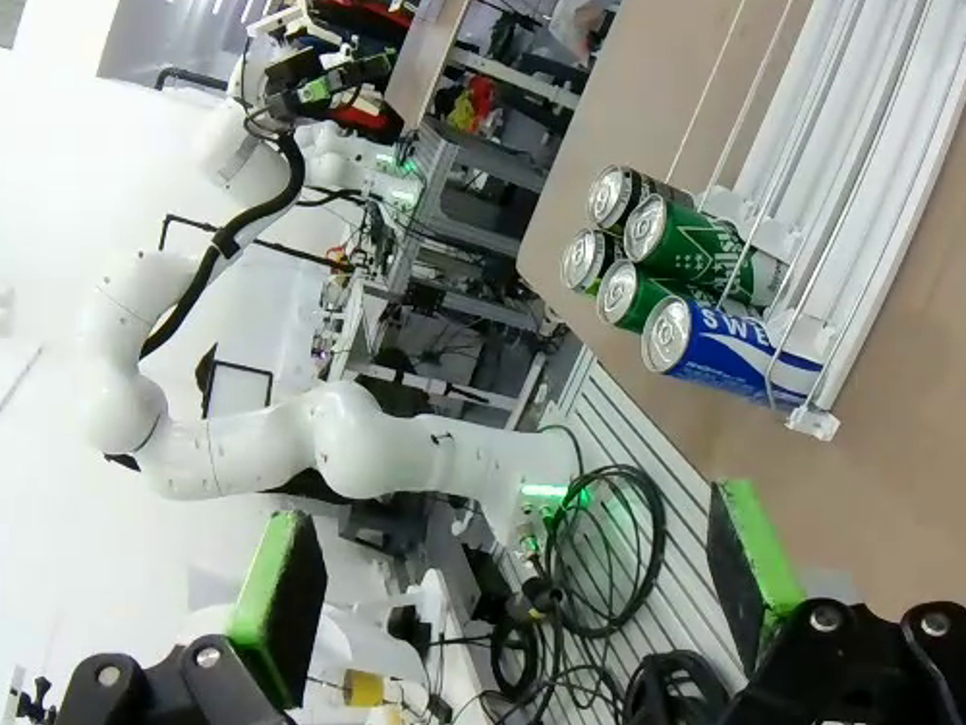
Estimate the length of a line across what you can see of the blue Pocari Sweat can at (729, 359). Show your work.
True size ≈ 5.0 cm
Opposite edges: (721, 390), (742, 317)
Size in the image = √((742 − 721)² + (390 − 317)²) = 76 px
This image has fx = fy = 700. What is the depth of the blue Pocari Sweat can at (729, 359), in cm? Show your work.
Distance from the camera = focal length × true size / size in the image = 700 × 5.0 / 76 = 46.1 cm
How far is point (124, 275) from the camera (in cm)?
77.5
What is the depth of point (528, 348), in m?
3.175
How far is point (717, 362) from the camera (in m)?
0.445
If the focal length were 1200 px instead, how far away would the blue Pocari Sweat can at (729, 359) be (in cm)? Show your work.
Distance from the camera = focal length × true size / size in the image = 1200 × 5.0 / 76 = 78.9 cm
